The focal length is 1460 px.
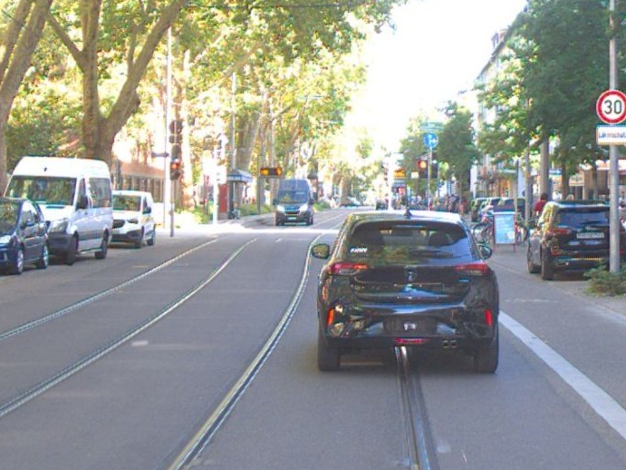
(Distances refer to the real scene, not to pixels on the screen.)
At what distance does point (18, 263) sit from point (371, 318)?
20.5m

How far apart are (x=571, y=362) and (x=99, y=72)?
49971mm

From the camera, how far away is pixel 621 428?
10.3 m

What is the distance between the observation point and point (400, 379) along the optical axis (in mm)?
13117

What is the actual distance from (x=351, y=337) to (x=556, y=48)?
33851 mm

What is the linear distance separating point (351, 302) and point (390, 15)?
42846 millimetres

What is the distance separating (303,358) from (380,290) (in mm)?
2051

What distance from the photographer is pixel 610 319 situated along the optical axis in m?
19.9

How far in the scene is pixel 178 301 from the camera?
2330cm

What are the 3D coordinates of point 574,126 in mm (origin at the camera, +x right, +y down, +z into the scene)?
(8420, -3310, 46504)

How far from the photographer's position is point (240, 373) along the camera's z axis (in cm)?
1347

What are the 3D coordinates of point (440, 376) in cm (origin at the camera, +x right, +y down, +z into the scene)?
(115, 121, 1310)

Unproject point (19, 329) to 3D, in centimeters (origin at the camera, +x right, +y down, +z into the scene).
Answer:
(-354, 109, 1808)

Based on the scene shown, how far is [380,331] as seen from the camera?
42.2 feet

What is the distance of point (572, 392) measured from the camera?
12152 mm

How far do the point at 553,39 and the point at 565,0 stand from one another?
1.21 meters

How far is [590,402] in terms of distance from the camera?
11.6 metres

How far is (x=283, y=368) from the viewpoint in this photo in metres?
13.7
